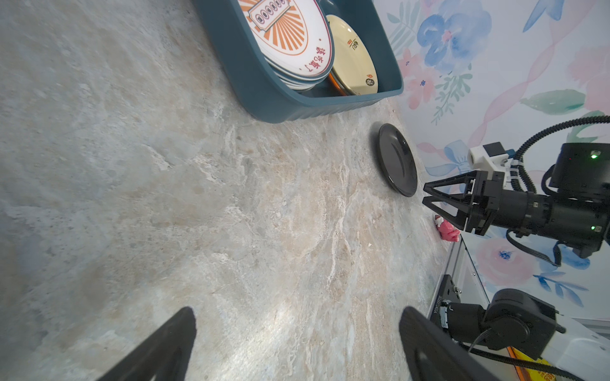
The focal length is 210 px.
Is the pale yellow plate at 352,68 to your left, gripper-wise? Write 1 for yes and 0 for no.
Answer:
0
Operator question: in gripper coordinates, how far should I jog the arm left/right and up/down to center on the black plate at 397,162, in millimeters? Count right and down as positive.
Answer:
(205, 59)
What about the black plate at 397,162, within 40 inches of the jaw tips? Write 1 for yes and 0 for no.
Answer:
1
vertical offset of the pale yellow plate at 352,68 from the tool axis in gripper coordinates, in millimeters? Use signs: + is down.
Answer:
-106
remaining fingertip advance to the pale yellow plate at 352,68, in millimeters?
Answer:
402
